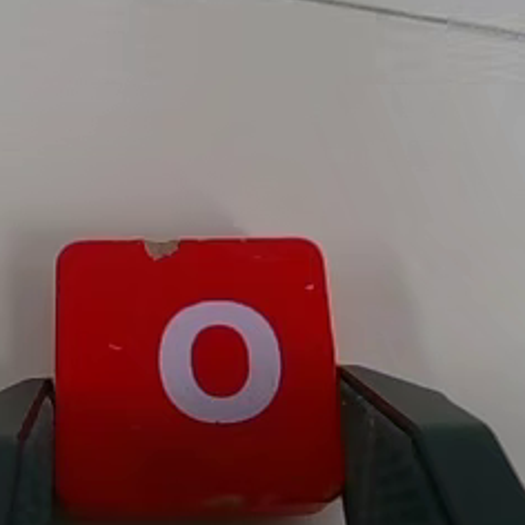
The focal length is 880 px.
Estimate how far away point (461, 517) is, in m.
0.067
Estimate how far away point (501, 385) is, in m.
0.121
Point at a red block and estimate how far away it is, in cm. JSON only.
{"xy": [194, 350], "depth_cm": 9.9}
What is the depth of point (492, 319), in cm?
12.5
